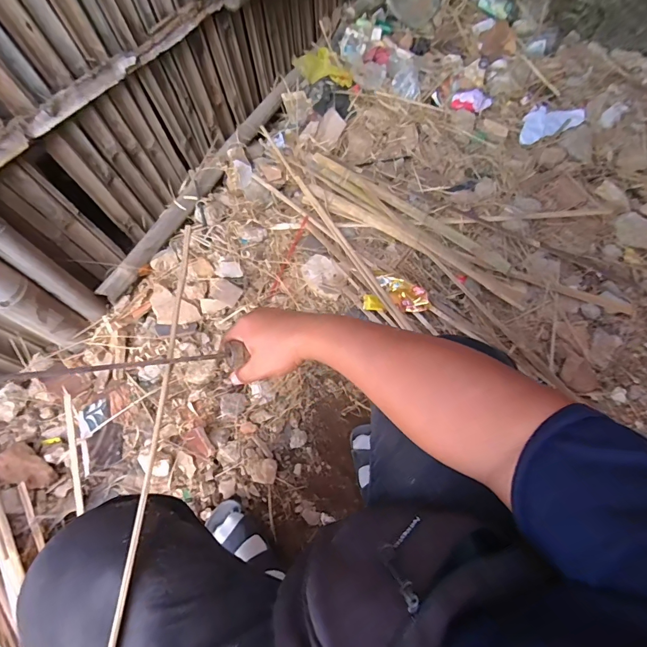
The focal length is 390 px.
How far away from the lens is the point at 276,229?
959 millimetres

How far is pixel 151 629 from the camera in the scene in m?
0.346

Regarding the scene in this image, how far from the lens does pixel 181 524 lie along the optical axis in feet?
1.401

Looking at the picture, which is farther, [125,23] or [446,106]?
[446,106]

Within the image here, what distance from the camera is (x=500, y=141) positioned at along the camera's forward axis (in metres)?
1.021

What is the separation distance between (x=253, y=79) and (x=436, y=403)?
105.5cm

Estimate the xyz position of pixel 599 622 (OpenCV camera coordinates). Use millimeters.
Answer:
(162, 176, 228)

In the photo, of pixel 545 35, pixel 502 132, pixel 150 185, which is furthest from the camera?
pixel 545 35

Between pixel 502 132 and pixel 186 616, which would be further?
pixel 502 132

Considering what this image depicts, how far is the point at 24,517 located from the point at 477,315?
95.9cm

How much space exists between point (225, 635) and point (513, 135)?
3.976 ft

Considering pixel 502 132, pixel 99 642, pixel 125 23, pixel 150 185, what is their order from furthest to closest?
pixel 502 132, pixel 150 185, pixel 125 23, pixel 99 642

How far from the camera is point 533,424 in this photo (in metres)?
0.298

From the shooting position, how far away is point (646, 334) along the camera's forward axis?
83.3 centimetres

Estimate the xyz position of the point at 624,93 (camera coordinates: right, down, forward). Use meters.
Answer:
(0.843, -0.642, 1.085)

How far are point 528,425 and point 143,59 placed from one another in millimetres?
874

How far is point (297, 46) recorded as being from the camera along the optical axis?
1.169 m

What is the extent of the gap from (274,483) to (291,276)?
1.465 ft

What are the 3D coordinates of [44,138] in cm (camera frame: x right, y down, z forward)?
(-47.0, -31.2, 65.4)

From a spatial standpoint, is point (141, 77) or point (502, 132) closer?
point (141, 77)

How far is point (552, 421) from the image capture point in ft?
0.976

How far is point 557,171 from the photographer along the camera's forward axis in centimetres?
99.1

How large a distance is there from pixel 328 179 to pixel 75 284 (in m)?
0.624
